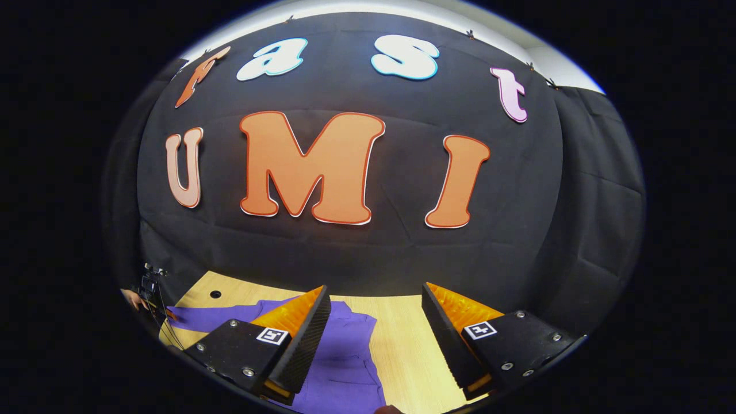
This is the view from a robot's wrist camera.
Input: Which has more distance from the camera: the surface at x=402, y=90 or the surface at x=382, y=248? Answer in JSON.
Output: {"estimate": "surface at x=382, y=248"}
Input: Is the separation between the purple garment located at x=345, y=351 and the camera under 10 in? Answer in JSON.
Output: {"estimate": false}
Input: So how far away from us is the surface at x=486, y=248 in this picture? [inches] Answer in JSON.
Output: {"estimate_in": 23.7}
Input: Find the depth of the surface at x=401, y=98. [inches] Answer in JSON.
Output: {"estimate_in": 14.3}
